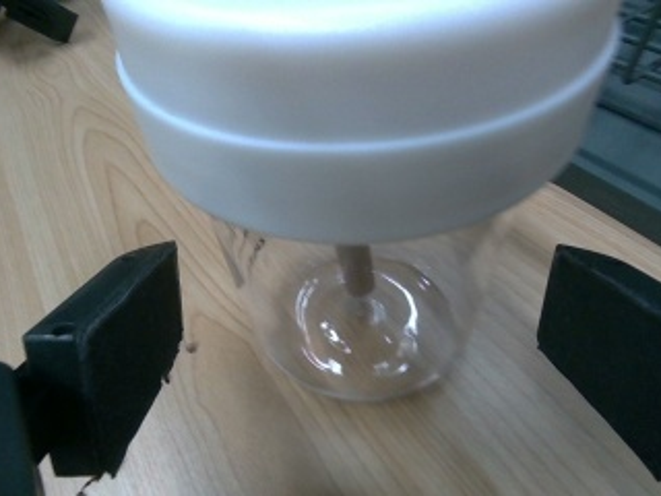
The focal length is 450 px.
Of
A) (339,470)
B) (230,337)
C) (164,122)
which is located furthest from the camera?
(230,337)

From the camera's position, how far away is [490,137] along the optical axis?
5.7cm

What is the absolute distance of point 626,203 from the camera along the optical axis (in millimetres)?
171

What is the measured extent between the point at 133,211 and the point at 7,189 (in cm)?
7.5

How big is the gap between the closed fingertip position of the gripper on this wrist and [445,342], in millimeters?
45

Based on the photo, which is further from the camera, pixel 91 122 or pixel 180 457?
pixel 91 122

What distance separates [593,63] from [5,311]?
198 millimetres

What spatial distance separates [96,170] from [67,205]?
26 mm

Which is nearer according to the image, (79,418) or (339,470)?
(79,418)

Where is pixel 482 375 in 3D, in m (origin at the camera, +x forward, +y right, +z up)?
(0.140, 0.047, -0.039)

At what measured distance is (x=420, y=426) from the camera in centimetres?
13.1

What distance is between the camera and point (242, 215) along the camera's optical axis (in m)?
0.066

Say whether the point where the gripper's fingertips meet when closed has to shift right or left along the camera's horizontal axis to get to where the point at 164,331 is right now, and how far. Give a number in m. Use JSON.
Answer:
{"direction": "left", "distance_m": 0.036}

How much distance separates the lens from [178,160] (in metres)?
0.065

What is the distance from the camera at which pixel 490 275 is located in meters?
0.163

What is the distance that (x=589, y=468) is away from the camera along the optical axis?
0.398ft

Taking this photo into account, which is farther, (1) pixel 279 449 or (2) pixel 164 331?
(1) pixel 279 449

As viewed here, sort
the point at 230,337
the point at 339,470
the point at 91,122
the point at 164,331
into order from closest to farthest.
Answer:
the point at 164,331, the point at 339,470, the point at 230,337, the point at 91,122

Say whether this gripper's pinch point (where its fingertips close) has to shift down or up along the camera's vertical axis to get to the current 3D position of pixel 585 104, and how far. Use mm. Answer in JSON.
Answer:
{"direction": "up", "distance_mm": 27}

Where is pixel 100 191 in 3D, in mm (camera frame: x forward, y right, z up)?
(209, -109, 27)

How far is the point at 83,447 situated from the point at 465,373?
0.359 ft

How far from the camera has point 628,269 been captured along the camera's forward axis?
81 mm

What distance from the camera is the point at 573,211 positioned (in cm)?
18.1

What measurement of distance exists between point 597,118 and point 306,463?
0.575 ft

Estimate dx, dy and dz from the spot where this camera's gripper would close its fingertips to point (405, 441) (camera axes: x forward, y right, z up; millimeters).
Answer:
(16, 16, -49)

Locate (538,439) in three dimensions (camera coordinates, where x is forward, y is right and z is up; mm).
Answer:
(127, 58, -53)

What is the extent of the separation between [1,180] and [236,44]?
230 mm
